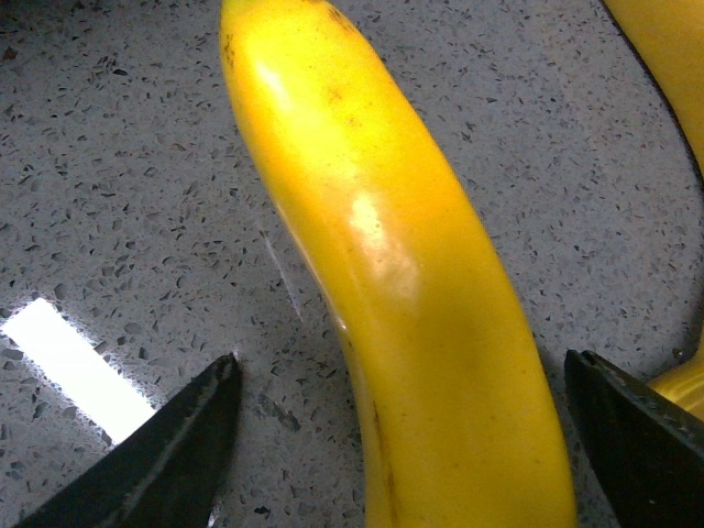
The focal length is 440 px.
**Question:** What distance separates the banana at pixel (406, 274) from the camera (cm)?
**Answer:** 7.5

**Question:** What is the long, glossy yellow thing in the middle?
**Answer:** It is a banana.

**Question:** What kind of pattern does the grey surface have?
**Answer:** Small dark speckles

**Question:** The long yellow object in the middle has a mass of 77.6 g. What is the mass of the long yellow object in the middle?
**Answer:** 77.6 g

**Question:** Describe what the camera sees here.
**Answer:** A shiny yellow banana lies in the middle of a grey speckled surface, with dark gripper fingers on either side of its lower end. More yellow can be seen at the right edge, only partly in view. A bright strip of light reflects off the surface at the lower left.

